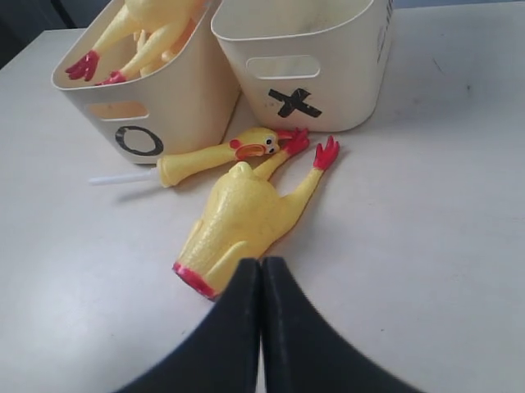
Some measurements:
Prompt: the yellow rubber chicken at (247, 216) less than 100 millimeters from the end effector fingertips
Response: No.

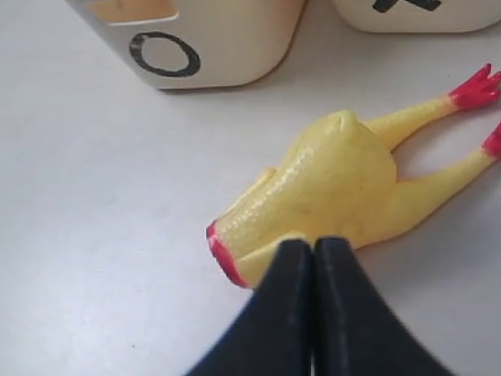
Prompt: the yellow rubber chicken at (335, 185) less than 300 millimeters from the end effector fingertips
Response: Yes.

